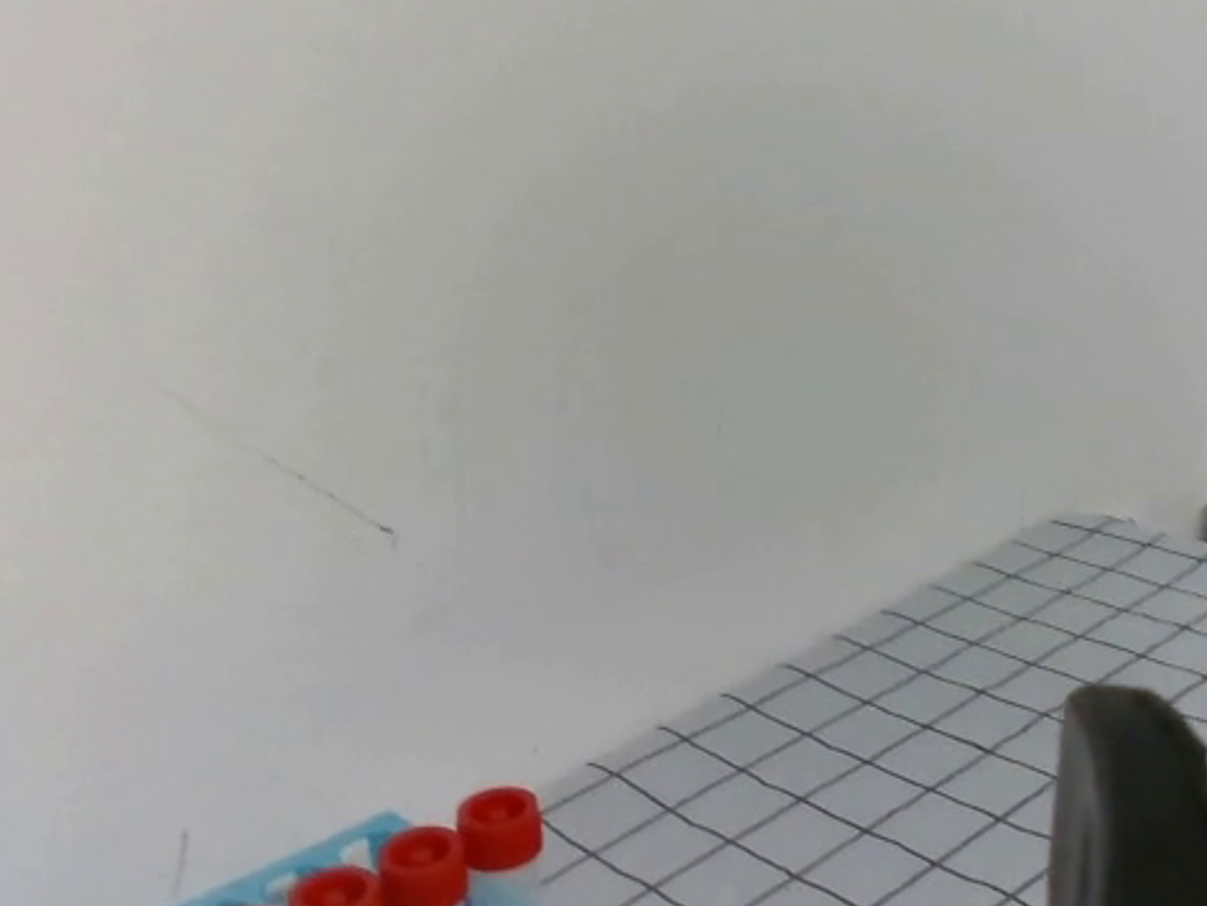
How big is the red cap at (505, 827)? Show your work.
True size ≈ 2.6 cm
Endpoints: (461, 836), (541, 820)
Apparent size = √((541 - 461)² + (836 - 820)²) = 82 px
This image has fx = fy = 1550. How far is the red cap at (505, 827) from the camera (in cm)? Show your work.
Depth = focal length · true size / apparent size = 1550 · 2.6 / 82 = 49.1 cm
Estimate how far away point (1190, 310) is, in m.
1.106
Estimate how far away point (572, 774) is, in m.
0.745
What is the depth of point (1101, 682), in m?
0.814
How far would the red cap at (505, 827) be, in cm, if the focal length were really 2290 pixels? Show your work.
Depth = focal length · true size / apparent size = 2290 · 2.6 / 82 = 72.6 cm
